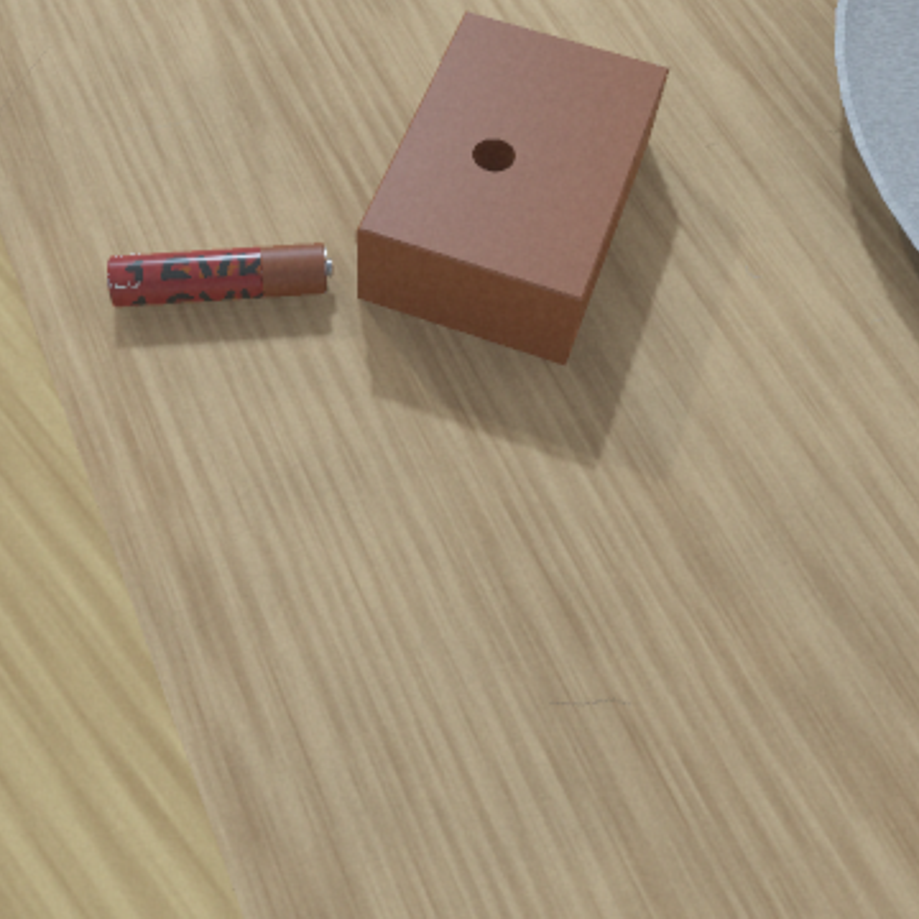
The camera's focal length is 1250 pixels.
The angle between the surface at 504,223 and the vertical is 90 degrees.
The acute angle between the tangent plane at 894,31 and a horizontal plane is 19 degrees.
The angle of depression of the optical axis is 62 degrees.
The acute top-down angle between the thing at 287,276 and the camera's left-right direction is 7 degrees.
